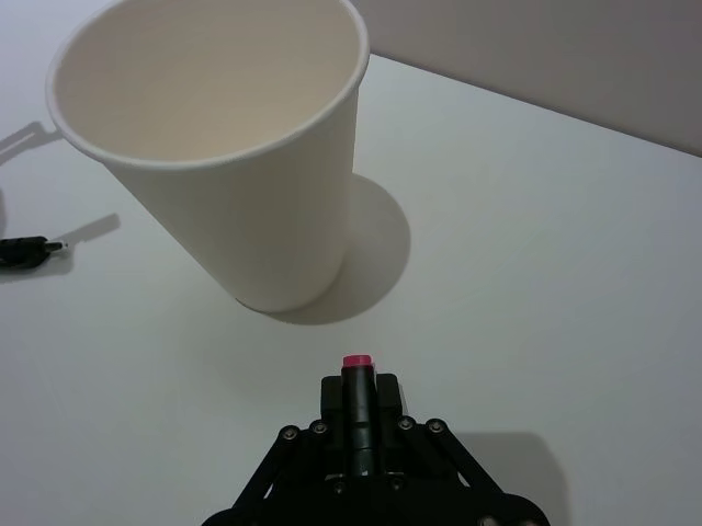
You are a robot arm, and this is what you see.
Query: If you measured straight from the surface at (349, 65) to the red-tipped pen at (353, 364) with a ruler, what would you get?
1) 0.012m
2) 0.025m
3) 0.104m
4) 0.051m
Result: 3) 0.104m
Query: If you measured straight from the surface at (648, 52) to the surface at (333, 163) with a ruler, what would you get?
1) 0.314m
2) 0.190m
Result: 2) 0.190m
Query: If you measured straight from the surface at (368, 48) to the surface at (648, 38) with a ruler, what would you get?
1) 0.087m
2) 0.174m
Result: 2) 0.174m
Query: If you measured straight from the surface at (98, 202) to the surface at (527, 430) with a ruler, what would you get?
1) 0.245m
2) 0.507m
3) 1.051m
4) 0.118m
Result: 1) 0.245m
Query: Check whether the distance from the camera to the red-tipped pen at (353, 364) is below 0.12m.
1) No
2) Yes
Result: 1) No
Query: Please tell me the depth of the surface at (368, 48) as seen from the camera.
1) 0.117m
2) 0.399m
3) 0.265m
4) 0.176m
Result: 1) 0.117m
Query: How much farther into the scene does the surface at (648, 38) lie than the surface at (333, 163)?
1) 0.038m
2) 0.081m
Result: 2) 0.081m
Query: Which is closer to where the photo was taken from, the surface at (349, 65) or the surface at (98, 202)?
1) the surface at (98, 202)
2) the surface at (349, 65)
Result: 2) the surface at (349, 65)
